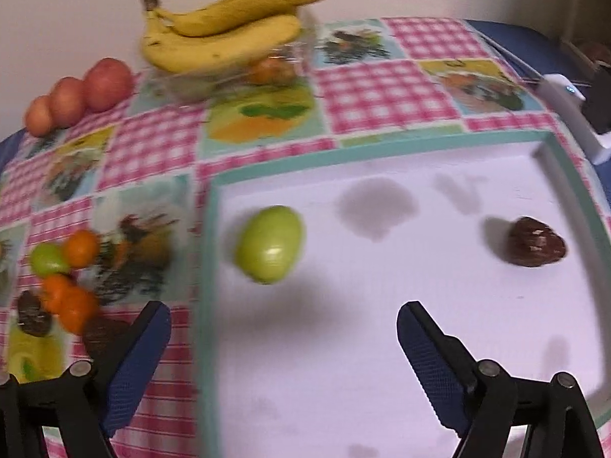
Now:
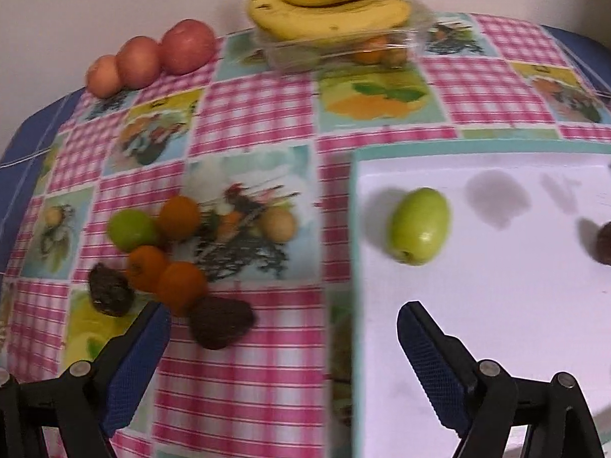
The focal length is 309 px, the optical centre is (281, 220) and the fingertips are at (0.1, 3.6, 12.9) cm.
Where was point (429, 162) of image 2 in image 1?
[298, 178]
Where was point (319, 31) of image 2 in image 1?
[202, 61]
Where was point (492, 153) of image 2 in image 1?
[374, 159]
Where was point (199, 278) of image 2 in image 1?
[90, 302]
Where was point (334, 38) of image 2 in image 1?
[218, 65]
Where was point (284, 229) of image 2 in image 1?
[155, 255]
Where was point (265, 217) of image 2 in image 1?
[147, 244]
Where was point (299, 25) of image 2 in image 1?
[185, 57]
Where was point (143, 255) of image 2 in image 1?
[52, 284]
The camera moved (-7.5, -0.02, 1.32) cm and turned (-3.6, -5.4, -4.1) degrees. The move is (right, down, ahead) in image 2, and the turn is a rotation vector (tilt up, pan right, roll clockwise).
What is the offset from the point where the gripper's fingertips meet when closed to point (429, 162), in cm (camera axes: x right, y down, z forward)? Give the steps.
Match in image 1: (298, 178)
Lens distortion: too large to triangulate
Estimated depth ≈ 20.9 cm
Right of the camera ≈ 11.0 cm
Down from the camera ≈ -4.3 cm
Offset = (right, down, depth) - fingertips = (11.0, -4.3, 20.9) - (0.1, 3.6, 12.9) = (10.9, -7.9, 8.0) cm
Between the fingers? no
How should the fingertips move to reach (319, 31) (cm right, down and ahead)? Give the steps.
Match in image 1: (202, 61)
Lens distortion: too large to triangulate
Estimated depth ≈ 24.6 cm
Right of the camera ≈ 3.5 cm
Down from the camera ≈ -17.4 cm
Offset = (right, down, depth) - fingertips = (3.5, -17.4, 24.6) - (0.1, 3.6, 12.9) = (3.4, -21.0, 11.7) cm
Between the fingers? no
